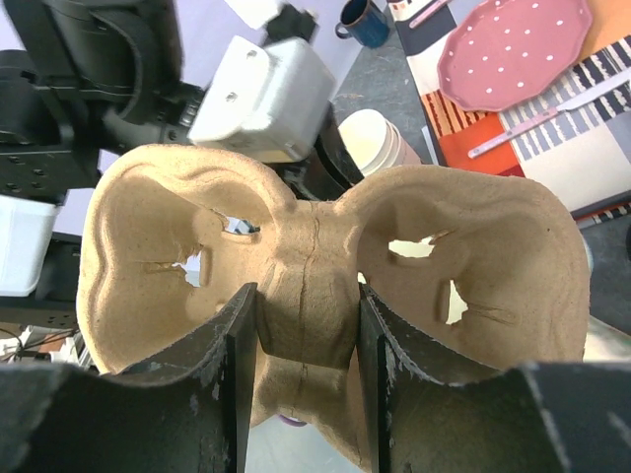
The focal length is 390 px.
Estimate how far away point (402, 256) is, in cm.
16.3
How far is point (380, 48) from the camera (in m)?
0.731
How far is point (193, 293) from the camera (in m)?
0.192
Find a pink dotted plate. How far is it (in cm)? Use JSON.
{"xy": [512, 49], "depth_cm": 53.7}
